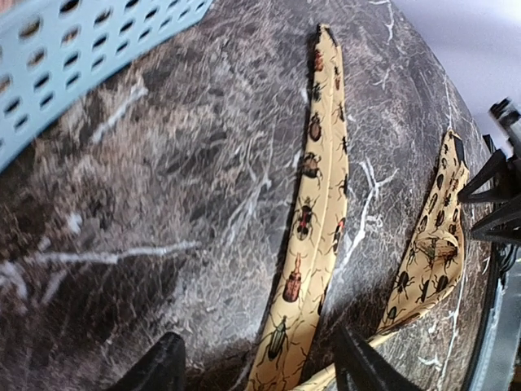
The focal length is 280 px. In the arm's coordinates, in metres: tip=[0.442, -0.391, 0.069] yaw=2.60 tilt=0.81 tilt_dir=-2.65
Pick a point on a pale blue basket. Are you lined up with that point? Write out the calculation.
Pale blue basket: at (62, 46)
Where the gripper would land if lowered vertically: (215, 322)
Error right in the image ~ -0.082 m
Error up in the image ~ 0.099 m
Image right, in the arm's axes = (cos(yaw), sin(yaw)) = (cos(2.60), sin(2.60)) = (-0.857, 0.516)
Image up, in the arm's axes = (-sin(yaw), cos(yaw)) = (-0.516, -0.857)
Move = error right * image right + error up * image up = -0.082 * (-0.857, 0.516) + 0.099 * (-0.516, -0.857) = (0.019, -0.127) m
Goal = tip + move = (0.442, -0.391) + (0.019, -0.127) = (0.461, -0.518) m
Length of the move = sqrt(0.019**2 + (-0.127)**2) = 0.128 m
Lined up (within 0.02 m)? 0.128 >= 0.02, so no
